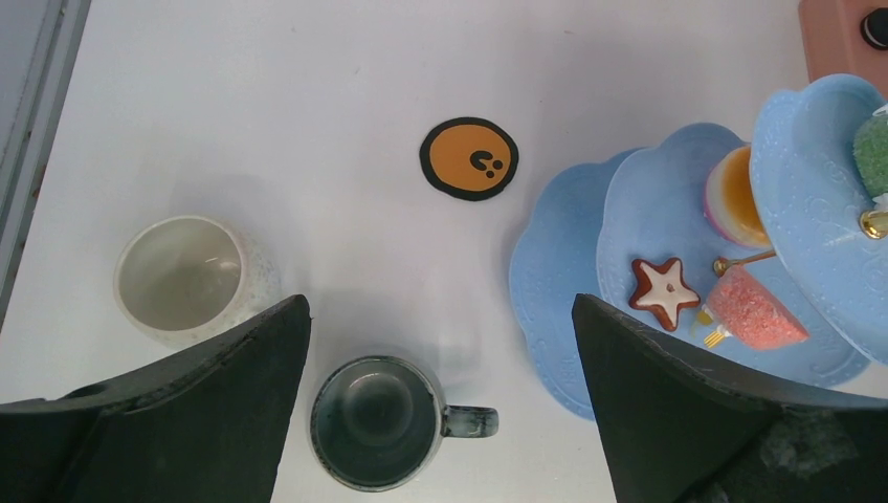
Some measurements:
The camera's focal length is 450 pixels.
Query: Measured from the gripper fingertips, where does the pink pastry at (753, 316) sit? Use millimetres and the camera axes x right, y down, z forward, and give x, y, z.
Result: 178, 19, 106
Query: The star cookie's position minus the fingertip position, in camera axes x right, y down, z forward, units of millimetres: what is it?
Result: 142, 9, 137
